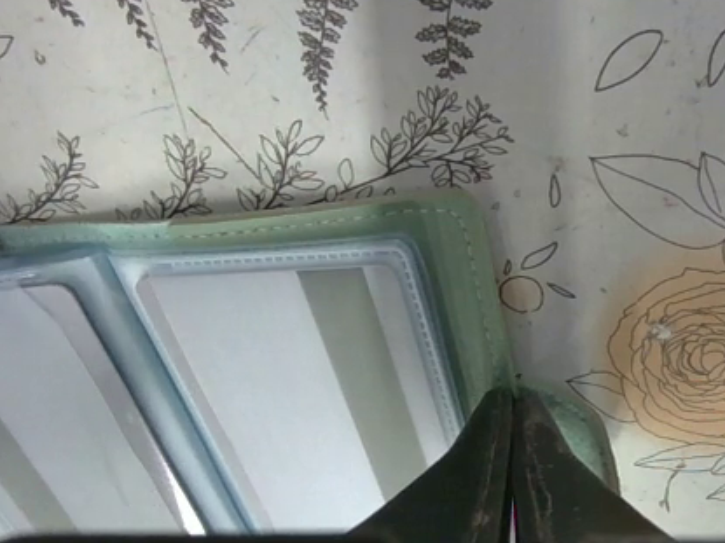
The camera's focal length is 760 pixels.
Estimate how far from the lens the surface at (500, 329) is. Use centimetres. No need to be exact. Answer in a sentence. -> Seen from the camera, the surface at (500, 329) lies at a depth of 14cm.
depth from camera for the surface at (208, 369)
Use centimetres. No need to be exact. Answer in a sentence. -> The surface at (208, 369) appears at a camera distance of 16cm.
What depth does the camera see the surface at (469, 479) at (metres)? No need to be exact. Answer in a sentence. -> From the lens, the surface at (469, 479) is about 0.10m away.
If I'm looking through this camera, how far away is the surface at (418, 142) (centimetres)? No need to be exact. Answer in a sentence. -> Looking through the camera, the surface at (418, 142) is about 13cm away.
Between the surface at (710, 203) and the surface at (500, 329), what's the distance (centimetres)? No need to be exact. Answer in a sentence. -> The real-world distance between the surface at (710, 203) and the surface at (500, 329) is approximately 4cm.
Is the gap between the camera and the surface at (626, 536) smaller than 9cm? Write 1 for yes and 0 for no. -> 1
